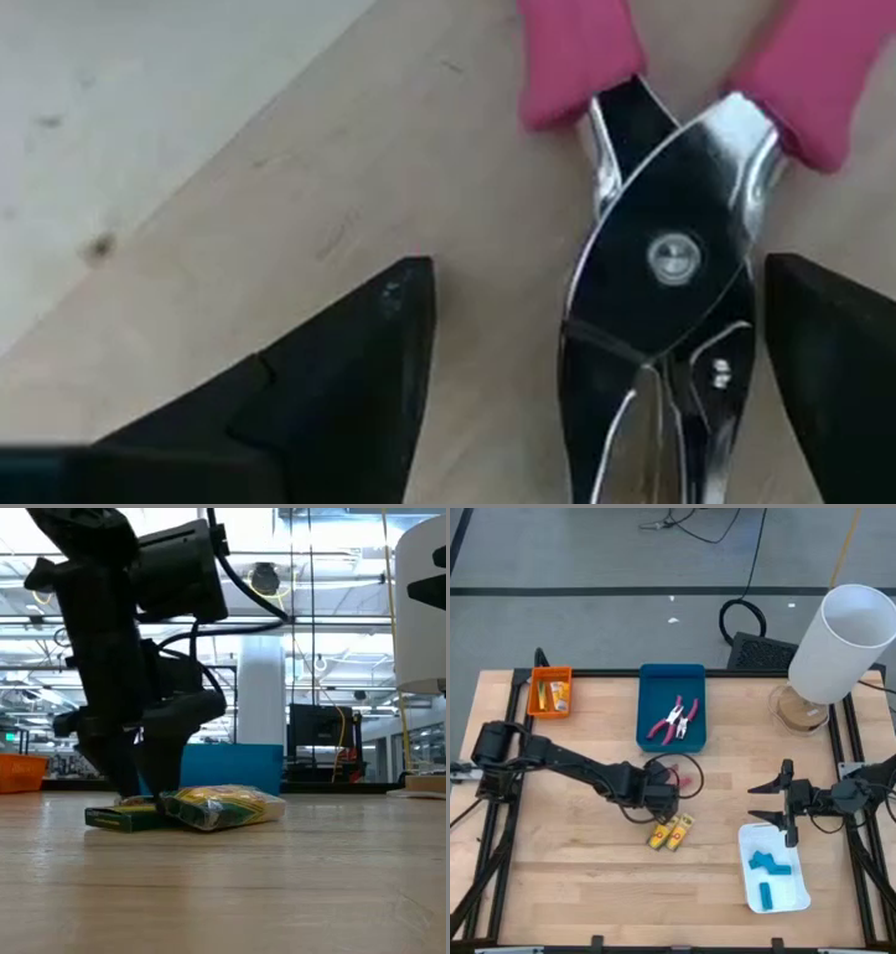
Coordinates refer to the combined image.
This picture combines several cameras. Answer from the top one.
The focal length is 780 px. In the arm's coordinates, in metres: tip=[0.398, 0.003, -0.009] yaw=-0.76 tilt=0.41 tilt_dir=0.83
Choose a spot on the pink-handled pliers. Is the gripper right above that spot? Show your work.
Pink-handled pliers: pixel (672, 225)
Going straight down, the gripper lands at: (594, 281)
Offset right in the picture ≈ 0.010 m
Offset up in the picture ≈ 0.008 m
Picture right, in the arm's axes = (cos(yaw), sin(yaw)) = (cos(-0.76), sin(-0.76)) = (0.725, -0.689)
Picture up, in the arm's axes = (-sin(yaw), cos(yaw)) = (0.689, 0.725)
Move = offset right · picture right + offset up · picture up = 0.010 · (0.725, -0.689) + 0.008 · (0.689, 0.725) = (0.013, -0.001) m
Target = tip + move = (0.398, 0.003) + (0.013, -0.001) = (0.411, 0.002) m
Length of the move = √(0.013² + (-0.001)²) = 0.013 m
Lined up (within 0.02 m)? 0.013 < 0.02, so yes
